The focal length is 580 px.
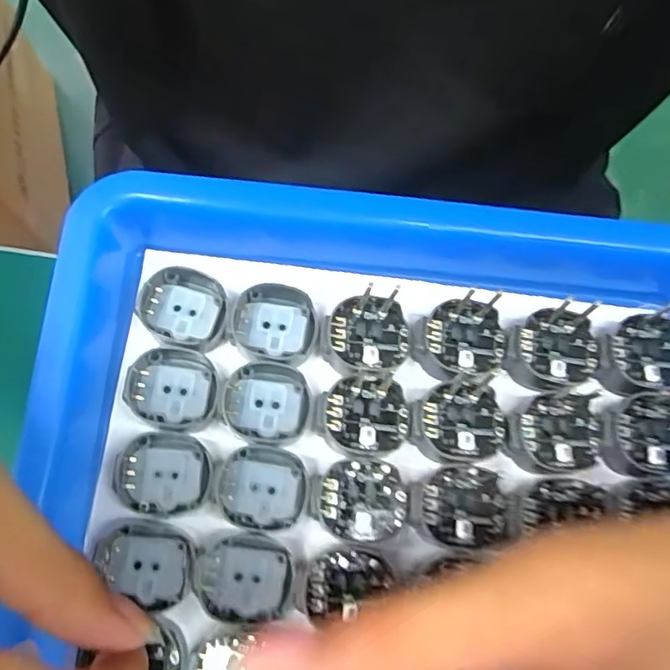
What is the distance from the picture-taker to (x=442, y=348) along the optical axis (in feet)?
0.61

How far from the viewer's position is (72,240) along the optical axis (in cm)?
17.3

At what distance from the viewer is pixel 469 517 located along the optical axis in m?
0.17

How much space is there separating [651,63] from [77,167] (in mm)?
964

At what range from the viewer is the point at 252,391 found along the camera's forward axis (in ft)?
0.59

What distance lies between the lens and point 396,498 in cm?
17.2

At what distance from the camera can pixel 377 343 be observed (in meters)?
0.19

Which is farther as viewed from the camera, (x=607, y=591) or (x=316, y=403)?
(x=316, y=403)

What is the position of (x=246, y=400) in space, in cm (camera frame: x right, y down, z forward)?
(-2.8, 2.1, 17.9)

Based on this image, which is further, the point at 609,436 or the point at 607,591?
the point at 609,436

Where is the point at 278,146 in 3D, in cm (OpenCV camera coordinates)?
(-2.7, -8.6, 27.6)

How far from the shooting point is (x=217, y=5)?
22.0 cm

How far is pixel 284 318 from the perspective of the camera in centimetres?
18.8

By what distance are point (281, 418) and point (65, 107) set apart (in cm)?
102.2

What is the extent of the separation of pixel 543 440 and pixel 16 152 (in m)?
0.87

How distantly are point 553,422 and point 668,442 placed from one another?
0.04 metres

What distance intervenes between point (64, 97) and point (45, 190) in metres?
0.21

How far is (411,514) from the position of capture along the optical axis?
169mm

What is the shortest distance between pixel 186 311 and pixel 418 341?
2.94 inches

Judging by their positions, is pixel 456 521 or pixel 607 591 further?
pixel 456 521

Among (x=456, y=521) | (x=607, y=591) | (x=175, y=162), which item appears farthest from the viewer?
(x=175, y=162)

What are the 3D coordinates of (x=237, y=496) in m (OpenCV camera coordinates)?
(-0.030, 0.049, 0.170)

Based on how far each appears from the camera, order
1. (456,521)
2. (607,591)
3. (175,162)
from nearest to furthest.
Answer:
(607,591), (456,521), (175,162)
